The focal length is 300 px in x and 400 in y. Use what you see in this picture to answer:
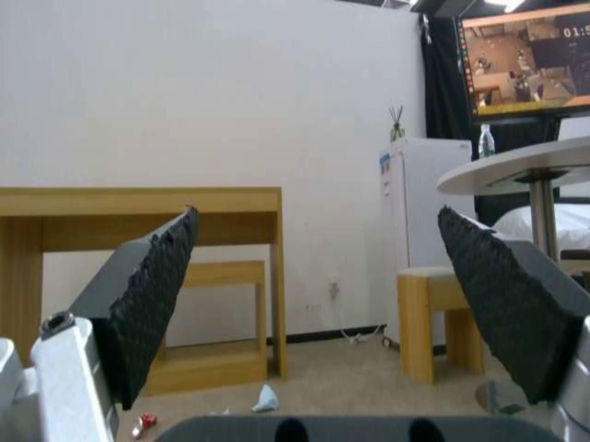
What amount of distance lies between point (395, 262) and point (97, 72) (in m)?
2.25

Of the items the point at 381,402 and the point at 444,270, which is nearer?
the point at 381,402

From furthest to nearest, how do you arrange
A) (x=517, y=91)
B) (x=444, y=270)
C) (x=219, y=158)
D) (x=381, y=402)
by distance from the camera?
1. (x=219, y=158)
2. (x=444, y=270)
3. (x=381, y=402)
4. (x=517, y=91)

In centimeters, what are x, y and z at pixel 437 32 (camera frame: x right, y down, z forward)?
(128.9, -127.7, 261.7)

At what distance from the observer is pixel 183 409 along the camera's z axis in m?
1.27

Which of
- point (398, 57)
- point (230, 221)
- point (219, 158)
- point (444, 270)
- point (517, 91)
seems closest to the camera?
point (517, 91)

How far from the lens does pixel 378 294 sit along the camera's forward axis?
235.3 centimetres

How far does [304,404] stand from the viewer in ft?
4.19

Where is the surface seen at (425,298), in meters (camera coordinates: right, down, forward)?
(0.647, 0.281, 1.448)

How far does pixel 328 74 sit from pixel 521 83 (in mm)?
1583

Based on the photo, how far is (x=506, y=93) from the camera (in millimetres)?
1003

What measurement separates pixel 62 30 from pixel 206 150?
1.13 metres

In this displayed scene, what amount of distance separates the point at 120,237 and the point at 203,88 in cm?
99.7

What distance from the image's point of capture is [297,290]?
2220mm

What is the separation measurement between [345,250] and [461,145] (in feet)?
3.18

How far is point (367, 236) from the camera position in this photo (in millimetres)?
2375

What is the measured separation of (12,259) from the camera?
4.647 ft

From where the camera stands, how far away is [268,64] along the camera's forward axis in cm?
229.9

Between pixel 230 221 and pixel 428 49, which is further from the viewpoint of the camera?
pixel 428 49

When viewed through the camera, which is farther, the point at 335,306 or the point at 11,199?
the point at 335,306

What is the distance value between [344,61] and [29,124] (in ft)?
7.49

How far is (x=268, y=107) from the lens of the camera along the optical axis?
2.28 m

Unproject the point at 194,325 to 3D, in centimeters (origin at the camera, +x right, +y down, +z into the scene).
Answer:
(-69.1, 53.8, 203.9)
